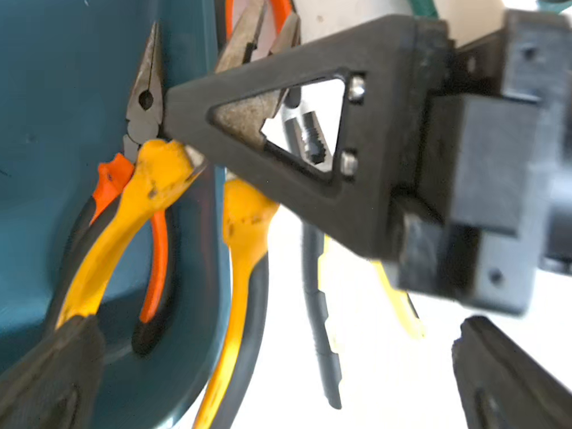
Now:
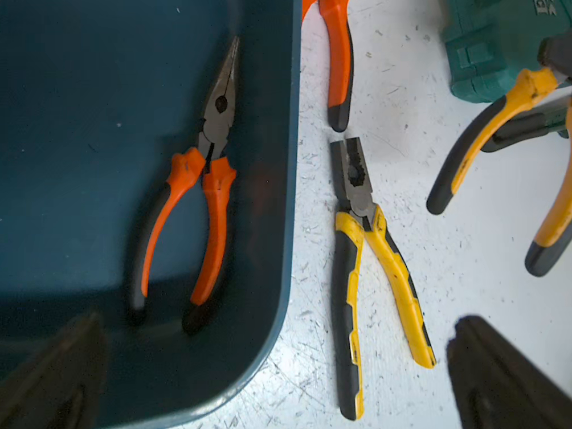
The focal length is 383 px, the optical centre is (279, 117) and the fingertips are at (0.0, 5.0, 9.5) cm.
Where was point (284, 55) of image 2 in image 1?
[201, 35]
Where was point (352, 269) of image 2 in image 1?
[322, 253]
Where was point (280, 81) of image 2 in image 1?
[201, 64]
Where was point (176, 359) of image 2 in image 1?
[123, 386]
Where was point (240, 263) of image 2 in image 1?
[186, 269]
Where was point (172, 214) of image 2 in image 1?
[103, 230]
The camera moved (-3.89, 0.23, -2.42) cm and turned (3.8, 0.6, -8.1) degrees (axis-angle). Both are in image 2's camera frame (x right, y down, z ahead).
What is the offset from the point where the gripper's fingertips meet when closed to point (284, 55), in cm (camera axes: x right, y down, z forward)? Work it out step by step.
Match in image 1: (201, 35)
Lens distortion: small
With the camera's turn undone = (201, 35) rotated by (-3.8, -0.6, 8.1) degrees = (208, 51)
Disparity in x = 208 - 284 = -76 px
Pixels from centre = 208 - 279 = -71 px
Depth = (focal length · move right - pixels from centre · move ahead) / disparity = (383 · (-3.89) - (-71) · (-2.42)) / (-76) = (-1489.87 - 171.82) / (-76) = -1661.69 / (-76) = 21.9 cm
Right of the camera ≈ 0.3 cm
Down from the camera ≈ -3.3 cm
Offset = (right, down, depth) - fingertips = (0.3, -3.3, 21.9) - (0.0, 5.0, 9.5) = (0.3, -8.3, 12.4) cm
Between the fingers? no
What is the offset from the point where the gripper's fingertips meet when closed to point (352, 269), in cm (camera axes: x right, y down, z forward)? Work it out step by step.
Match in image 1: (322, 253)
Lens distortion: small
With the camera's turn undone = (322, 253) rotated by (-3.8, -0.6, 8.1) degrees = (297, 287)
Disparity in x = 297 - 352 = -55 px
Pixels from centre = 297 - 279 = 18 px
Depth = (focal length · move right - pixels from centre · move ahead) / disparity = (383 · (-3.89) - 18 · (-2.42)) / (-55) = (-1489.87 - (-43.56)) / (-55) = -1446.31 / (-55) = 26.3 cm
Right of the camera ≈ 5.1 cm
Down from the camera ≈ 9.8 cm
Offset = (right, down, depth) - fingertips = (5.1, 9.8, 26.3) - (0.0, 5.0, 9.5) = (5.1, 4.8, 16.8) cm
Between the fingers? no
